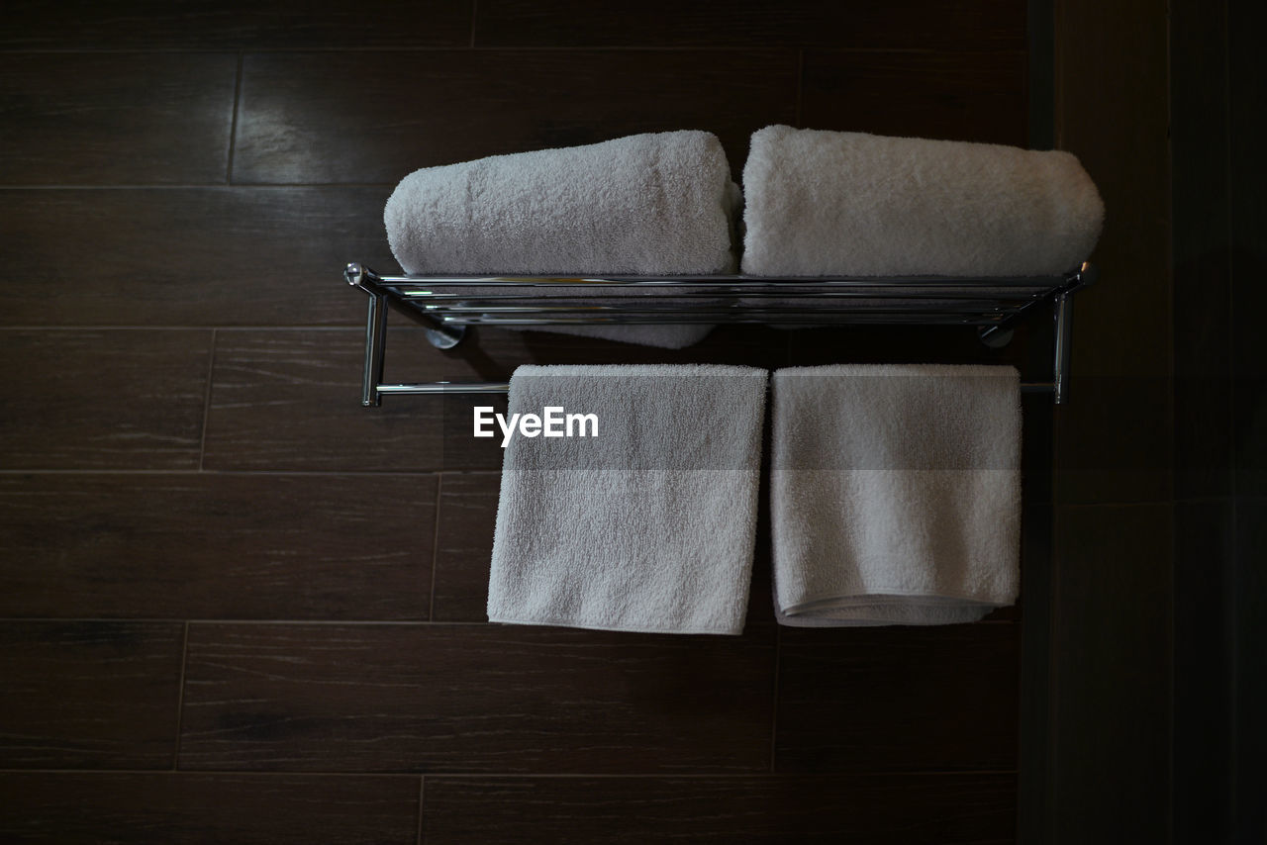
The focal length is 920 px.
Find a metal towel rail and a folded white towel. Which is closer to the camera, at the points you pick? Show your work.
Metal towel rail: pixel (704, 304), depth: about 83.0 cm
Folded white towel: pixel (913, 207), depth: about 73.1 cm
Compare the depths: 73.1 < 83.0
Closer: folded white towel
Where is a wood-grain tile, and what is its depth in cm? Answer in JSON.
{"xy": [474, 700], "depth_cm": 94.6}
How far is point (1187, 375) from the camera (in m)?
0.719
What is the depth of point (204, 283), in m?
0.988
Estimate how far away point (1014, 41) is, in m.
0.959
